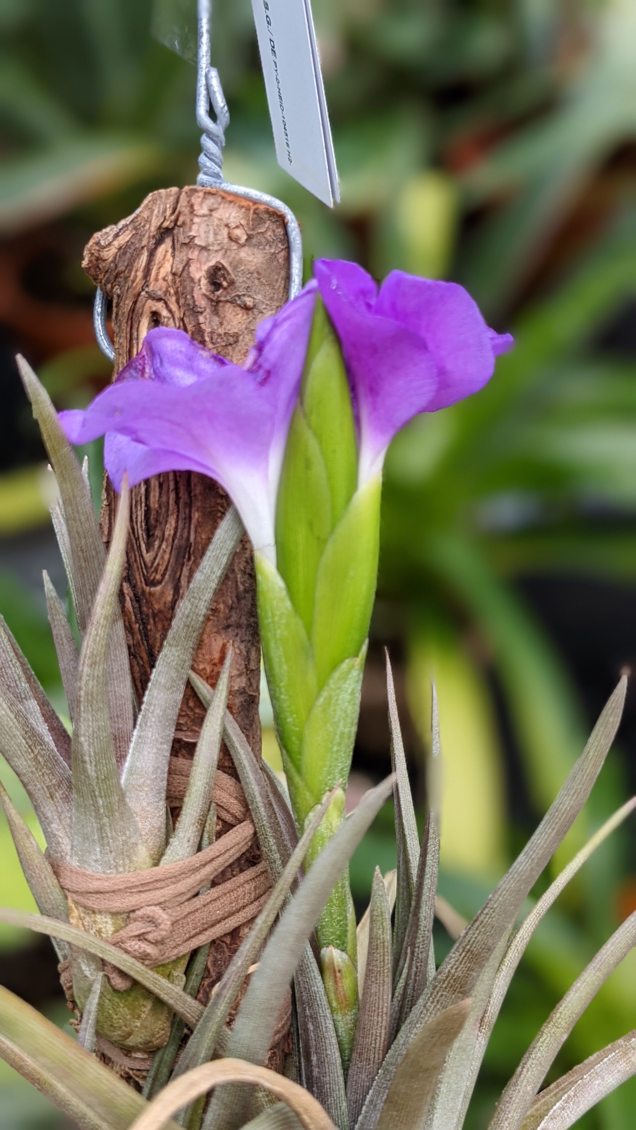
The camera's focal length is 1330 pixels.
Q1. Calculate the distance from the wooden bark log at column 186, row 510 to the flower petal at column 375, row 361. I need it in centimetres.
A1. 3.6

Q2. What distance is the wooden bark log at column 186, row 510 from the camera at? I need it in centimetres.
A2. 18.8

Q3. Actual length of the flower petal at column 375, row 361, please. I need it in centimetres.
A3. 2.7

